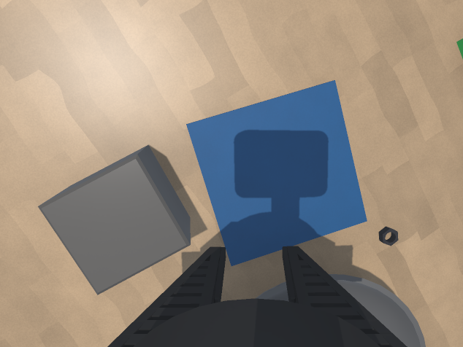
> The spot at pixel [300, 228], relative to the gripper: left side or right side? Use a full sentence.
In the photo, the spot at pixel [300, 228] is found to the right of the gripper.
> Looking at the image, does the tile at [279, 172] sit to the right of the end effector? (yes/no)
Yes
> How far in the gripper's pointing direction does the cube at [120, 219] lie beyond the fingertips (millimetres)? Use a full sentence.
The axial distance from the jaws to the cube at [120, 219] is 19 mm.
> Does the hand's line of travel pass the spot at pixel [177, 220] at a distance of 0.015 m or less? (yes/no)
No
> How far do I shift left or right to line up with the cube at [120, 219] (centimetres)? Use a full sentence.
The left/right displacement of the cube at [120, 219] relative to the tool tip is 5.7 cm left.
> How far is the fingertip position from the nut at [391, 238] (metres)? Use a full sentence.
The distance separating the nut at [391, 238] from the fingertips is 0.123 m.
